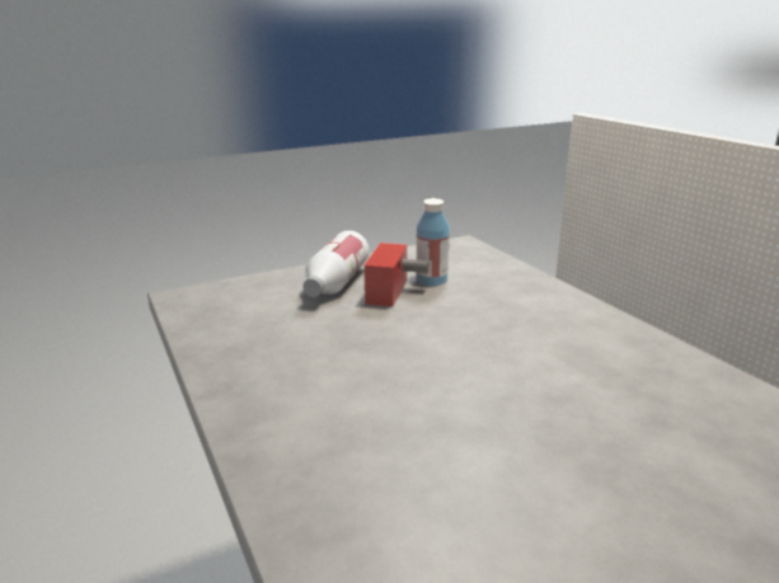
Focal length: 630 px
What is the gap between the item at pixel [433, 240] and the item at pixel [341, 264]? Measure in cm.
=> 8.7
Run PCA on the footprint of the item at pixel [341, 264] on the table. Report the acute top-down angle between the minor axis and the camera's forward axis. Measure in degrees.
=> 74
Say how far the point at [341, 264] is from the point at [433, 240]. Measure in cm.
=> 15.3
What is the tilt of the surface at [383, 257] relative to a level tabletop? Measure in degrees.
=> 0
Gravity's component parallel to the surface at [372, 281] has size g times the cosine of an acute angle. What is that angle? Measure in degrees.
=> 0
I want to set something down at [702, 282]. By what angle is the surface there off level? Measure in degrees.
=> 90
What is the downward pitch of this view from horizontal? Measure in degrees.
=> 24
